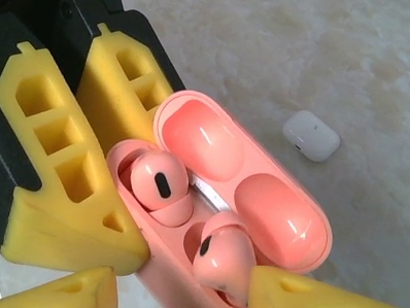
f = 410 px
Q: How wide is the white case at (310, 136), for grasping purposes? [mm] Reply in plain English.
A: The estimated width of the white case at (310, 136) is 41 millimetres.
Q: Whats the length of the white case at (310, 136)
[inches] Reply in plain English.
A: Measured along its longest side, the white case at (310, 136) is about 2.3 inches.
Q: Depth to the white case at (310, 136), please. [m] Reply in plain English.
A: The estimated depth of the white case at (310, 136) from the camera is 0.438 metres.
